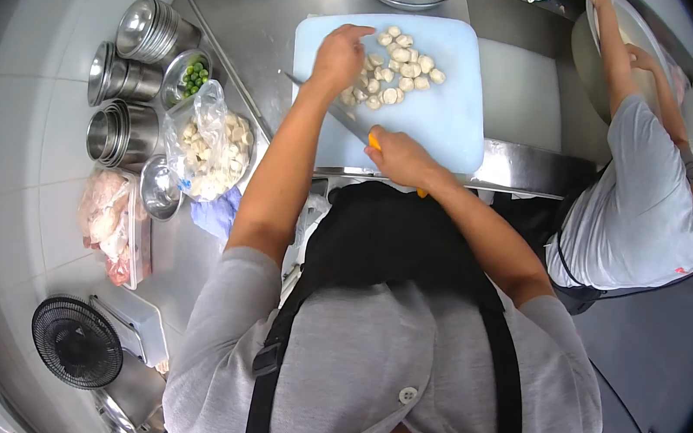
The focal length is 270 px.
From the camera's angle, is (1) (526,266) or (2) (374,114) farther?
(2) (374,114)

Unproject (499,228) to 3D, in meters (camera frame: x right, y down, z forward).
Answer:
(0.217, 0.017, 0.332)

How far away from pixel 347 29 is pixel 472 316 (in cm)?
43.4

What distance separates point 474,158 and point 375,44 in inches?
11.97

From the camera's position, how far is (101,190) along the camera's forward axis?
0.49 metres

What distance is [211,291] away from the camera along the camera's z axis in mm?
248

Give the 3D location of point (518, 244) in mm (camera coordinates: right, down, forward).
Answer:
(245, 39, 320)

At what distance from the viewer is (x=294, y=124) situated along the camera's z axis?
1.162 feet

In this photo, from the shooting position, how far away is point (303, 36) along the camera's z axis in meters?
0.47

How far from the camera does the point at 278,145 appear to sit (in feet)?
1.15

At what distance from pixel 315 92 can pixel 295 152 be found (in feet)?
0.32

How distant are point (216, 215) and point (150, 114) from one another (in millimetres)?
449

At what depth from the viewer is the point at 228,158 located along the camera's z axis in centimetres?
50.7

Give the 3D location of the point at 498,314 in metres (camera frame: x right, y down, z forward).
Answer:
(0.140, 0.089, 0.203)

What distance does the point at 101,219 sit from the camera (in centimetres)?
47.7

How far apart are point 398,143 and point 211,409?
402mm

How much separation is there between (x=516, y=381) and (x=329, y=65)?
0.44 m

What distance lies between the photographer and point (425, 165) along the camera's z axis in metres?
0.38

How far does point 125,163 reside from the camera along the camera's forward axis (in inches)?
23.92
